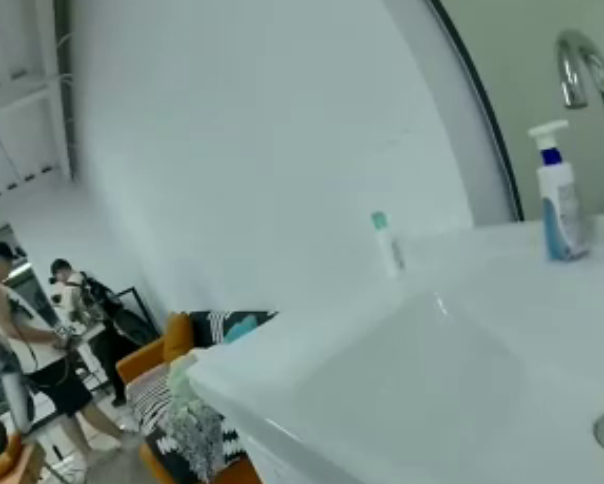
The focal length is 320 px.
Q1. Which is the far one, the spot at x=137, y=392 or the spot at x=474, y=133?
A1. the spot at x=137, y=392

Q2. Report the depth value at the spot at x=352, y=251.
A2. 82.7 centimetres

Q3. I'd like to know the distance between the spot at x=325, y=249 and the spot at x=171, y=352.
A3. 147.4 centimetres

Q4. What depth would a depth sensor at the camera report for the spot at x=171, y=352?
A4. 185.5 centimetres

